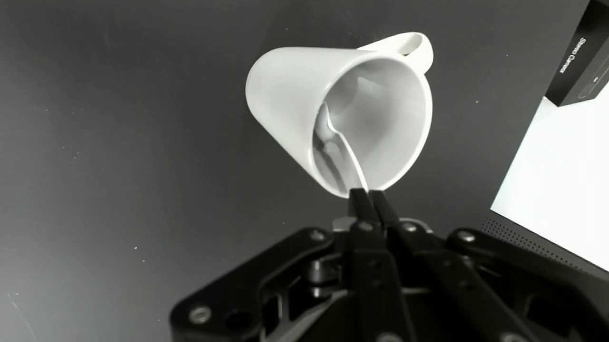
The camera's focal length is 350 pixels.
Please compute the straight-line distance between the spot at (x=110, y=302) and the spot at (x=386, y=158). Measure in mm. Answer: 271 mm
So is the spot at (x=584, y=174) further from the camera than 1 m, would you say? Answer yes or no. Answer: No
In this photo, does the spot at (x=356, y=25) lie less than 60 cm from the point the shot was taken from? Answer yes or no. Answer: Yes
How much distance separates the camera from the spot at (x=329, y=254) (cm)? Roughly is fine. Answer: 12 cm
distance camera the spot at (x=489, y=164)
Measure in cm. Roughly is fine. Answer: 48 cm
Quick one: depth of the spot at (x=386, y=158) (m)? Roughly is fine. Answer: 0.21 m
